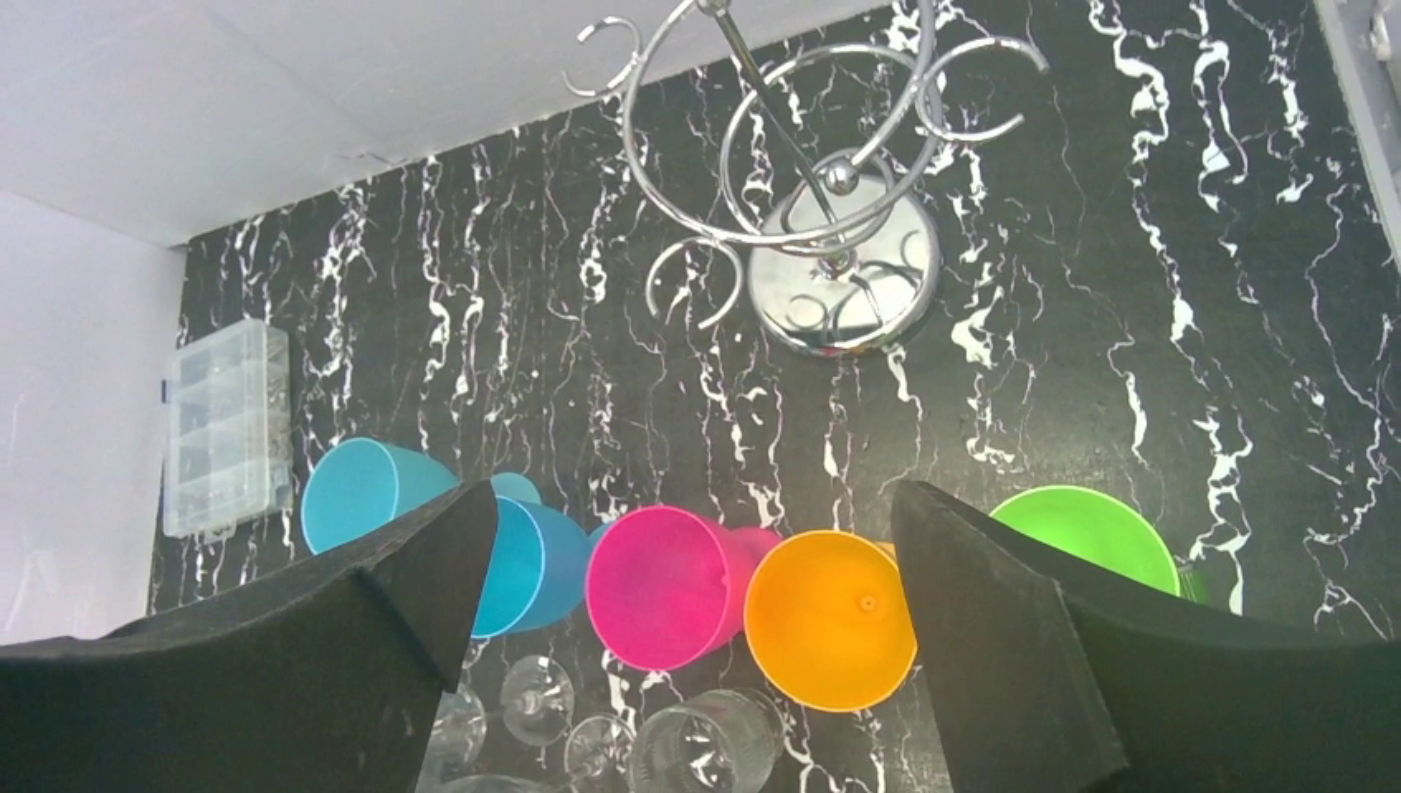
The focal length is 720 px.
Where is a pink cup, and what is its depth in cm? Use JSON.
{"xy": [673, 565], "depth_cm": 42.3}
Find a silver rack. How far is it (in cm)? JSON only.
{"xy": [838, 276], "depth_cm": 52.3}
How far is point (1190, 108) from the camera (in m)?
0.474
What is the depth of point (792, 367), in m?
0.544
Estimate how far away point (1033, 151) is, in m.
0.508
